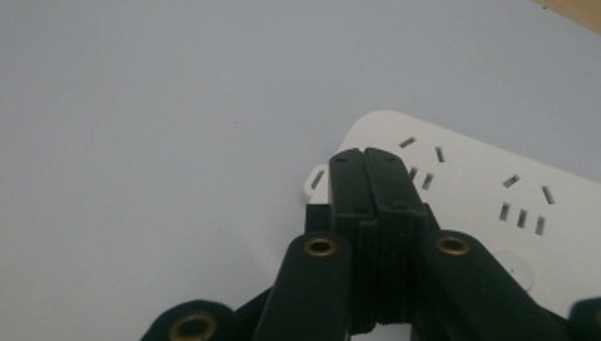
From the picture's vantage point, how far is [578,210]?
0.452 ft

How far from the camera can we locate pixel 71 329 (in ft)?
0.513

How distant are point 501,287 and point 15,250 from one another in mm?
192

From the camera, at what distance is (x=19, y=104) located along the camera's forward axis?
22.3 centimetres

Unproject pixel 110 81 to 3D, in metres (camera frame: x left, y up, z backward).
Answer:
(0.109, 0.052, -0.231)

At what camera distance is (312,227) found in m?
0.085

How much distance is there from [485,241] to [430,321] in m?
0.077

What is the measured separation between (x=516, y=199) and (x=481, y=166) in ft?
0.057

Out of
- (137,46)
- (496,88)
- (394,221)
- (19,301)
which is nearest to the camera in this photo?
(394,221)

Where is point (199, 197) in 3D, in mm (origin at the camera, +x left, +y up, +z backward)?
(46, -12, -185)

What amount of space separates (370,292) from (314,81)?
0.164m

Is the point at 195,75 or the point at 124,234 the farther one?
the point at 195,75

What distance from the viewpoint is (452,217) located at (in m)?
0.138

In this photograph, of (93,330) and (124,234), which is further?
(124,234)

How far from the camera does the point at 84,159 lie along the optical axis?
200mm

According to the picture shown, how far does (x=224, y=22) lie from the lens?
256 millimetres

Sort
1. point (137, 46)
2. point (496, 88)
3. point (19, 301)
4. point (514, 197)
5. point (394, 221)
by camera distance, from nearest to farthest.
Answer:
point (394, 221)
point (514, 197)
point (19, 301)
point (496, 88)
point (137, 46)

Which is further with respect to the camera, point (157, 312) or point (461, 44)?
point (461, 44)

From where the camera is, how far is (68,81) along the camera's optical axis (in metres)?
0.232

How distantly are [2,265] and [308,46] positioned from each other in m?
0.186

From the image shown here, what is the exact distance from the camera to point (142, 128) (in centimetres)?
21.0

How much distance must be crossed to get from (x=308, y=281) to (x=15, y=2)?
32.1 cm

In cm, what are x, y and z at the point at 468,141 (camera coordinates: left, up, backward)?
(-6.8, 1.2, -15.6)
